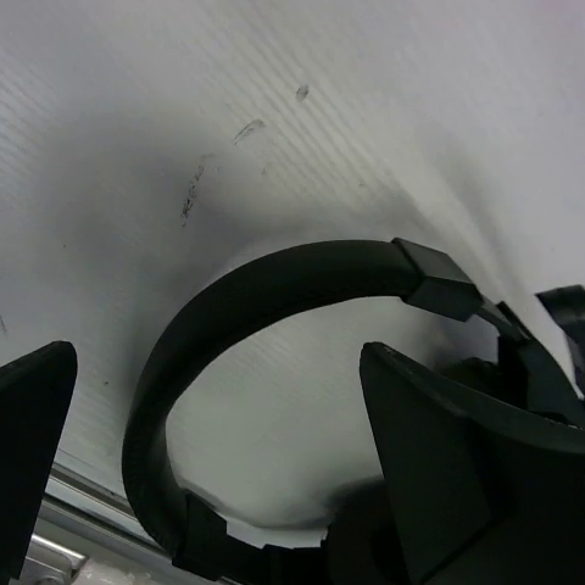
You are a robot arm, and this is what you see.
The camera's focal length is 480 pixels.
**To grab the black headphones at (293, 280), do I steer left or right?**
right

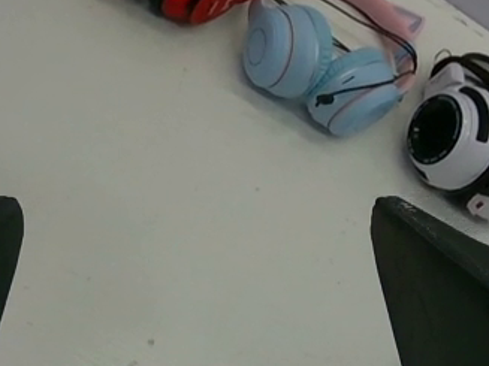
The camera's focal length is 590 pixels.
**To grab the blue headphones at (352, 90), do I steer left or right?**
right

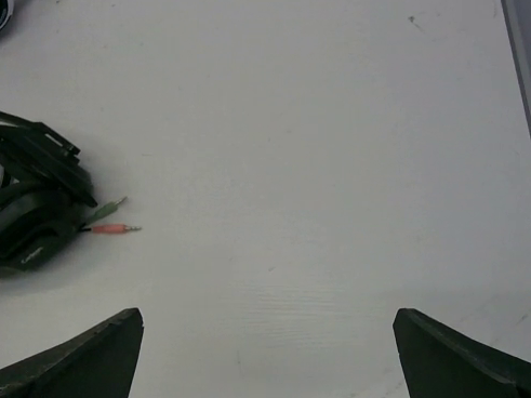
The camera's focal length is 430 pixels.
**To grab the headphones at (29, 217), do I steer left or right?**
left

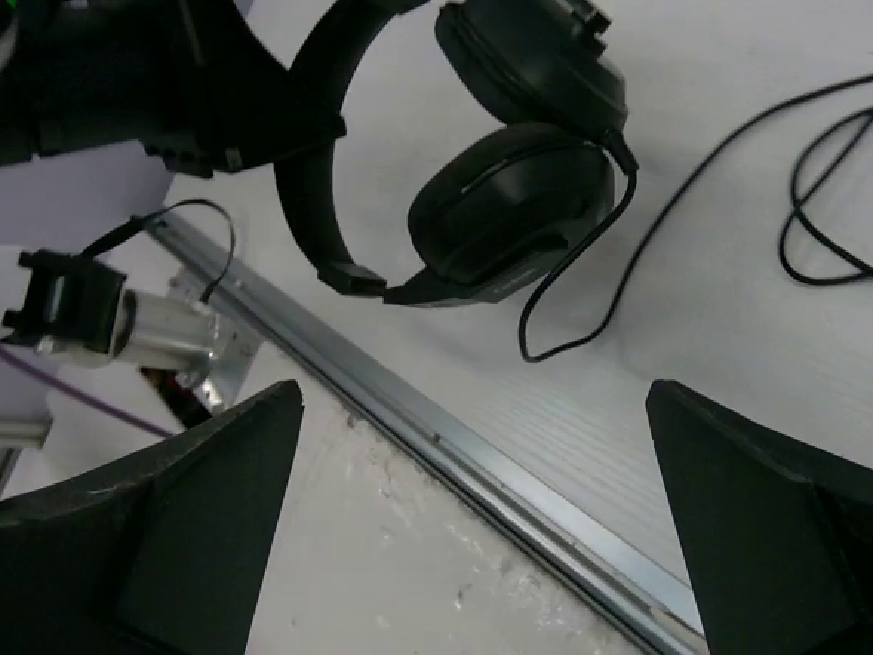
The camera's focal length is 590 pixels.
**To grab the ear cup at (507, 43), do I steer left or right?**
right

